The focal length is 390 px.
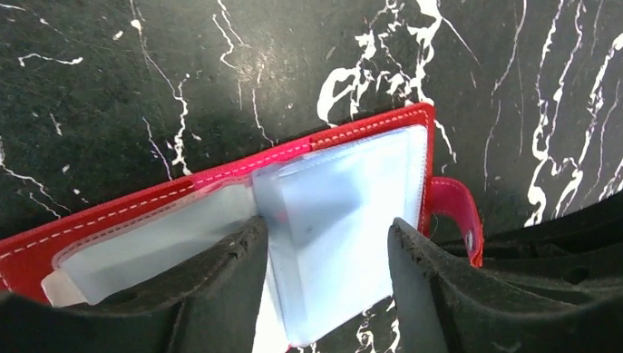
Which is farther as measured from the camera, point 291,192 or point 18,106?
point 291,192

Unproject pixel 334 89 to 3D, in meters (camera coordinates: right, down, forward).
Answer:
(0.009, -0.032, 0.142)

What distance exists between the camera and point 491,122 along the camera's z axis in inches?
7.67

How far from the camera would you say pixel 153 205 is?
125 millimetres

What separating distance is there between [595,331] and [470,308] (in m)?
0.029

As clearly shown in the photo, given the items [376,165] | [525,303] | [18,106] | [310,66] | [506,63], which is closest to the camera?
[525,303]

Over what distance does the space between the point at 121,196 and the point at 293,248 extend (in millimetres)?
62

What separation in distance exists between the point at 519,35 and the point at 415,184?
0.086m

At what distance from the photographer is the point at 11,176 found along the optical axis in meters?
0.107

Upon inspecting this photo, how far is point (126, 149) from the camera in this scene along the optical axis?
4.63 inches

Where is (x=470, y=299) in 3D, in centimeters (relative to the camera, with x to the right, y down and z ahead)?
(2.8, 2.2, 6.8)

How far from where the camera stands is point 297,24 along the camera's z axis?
0.126 meters

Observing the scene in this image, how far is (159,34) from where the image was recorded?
0.108 m

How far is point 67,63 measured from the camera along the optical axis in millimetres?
102

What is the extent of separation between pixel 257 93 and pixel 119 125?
0.042 metres

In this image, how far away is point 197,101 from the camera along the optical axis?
12.1cm

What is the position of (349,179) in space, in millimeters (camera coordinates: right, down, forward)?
(15, 1, 151)

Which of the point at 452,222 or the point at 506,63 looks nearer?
the point at 506,63

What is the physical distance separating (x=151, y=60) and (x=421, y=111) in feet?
0.352

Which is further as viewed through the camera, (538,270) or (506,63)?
(506,63)

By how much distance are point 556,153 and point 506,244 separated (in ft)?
0.340

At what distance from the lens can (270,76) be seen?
129 millimetres

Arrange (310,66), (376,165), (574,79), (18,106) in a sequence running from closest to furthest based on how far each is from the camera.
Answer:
(18,106) < (310,66) < (376,165) < (574,79)
